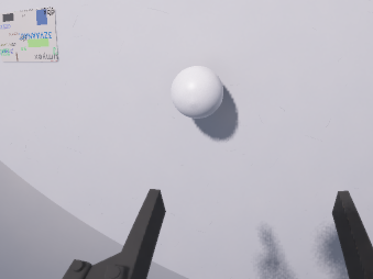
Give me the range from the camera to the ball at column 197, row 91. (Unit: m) Estimated at 0.206 metres.
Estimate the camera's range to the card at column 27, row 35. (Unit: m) It's about 0.250 metres away.
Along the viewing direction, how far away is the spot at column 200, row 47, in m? Approximately 0.229 metres.
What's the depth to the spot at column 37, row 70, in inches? Around 10.6 inches.
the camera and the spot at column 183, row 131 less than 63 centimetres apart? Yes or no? Yes.
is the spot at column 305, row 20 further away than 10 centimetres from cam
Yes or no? Yes.
